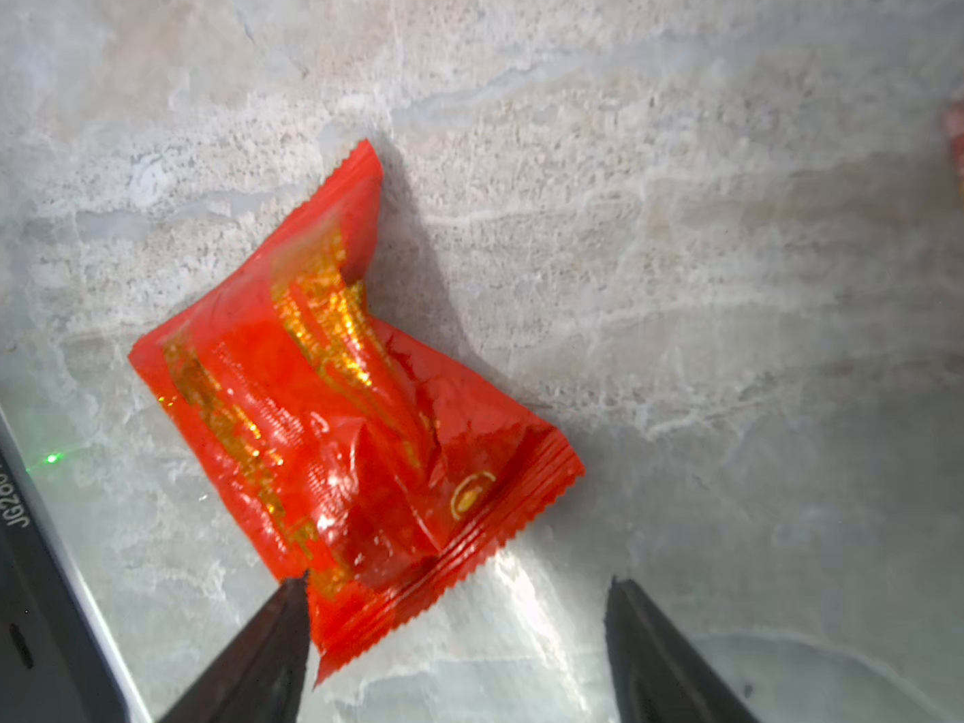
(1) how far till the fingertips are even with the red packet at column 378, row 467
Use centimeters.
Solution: 1.8 cm
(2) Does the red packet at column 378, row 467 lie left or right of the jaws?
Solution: left
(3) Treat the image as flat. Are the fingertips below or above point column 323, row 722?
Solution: above
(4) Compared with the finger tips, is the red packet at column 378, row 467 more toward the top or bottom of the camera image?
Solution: top
